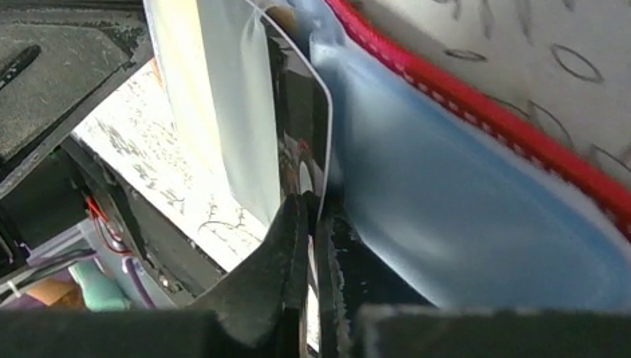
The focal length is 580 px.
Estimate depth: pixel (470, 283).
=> 11 cm
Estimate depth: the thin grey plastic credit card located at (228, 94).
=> 15 cm
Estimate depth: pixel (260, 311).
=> 8 cm
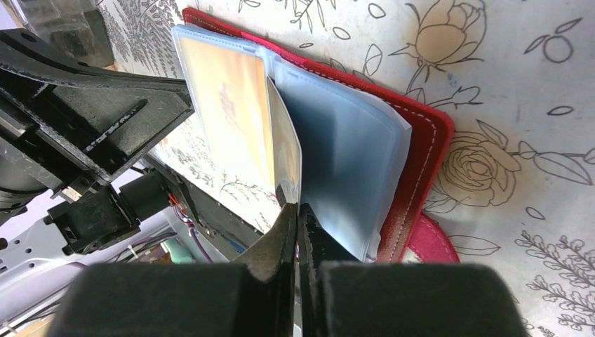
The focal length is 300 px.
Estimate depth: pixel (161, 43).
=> 23 cm
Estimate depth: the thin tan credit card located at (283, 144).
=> 14 cm
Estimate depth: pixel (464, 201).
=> 10 cm
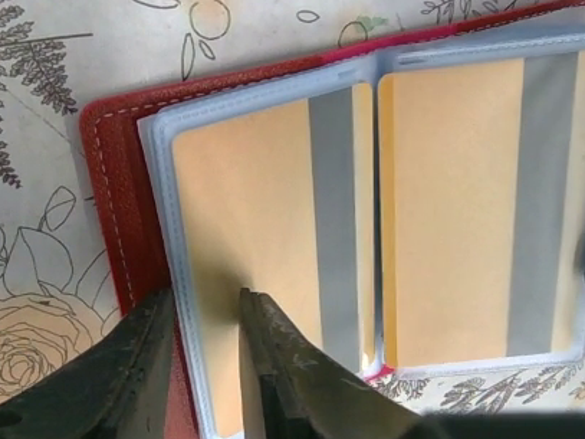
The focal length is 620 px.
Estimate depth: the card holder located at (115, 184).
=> 13 cm
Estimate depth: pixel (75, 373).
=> 9 cm
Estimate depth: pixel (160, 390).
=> 11 cm
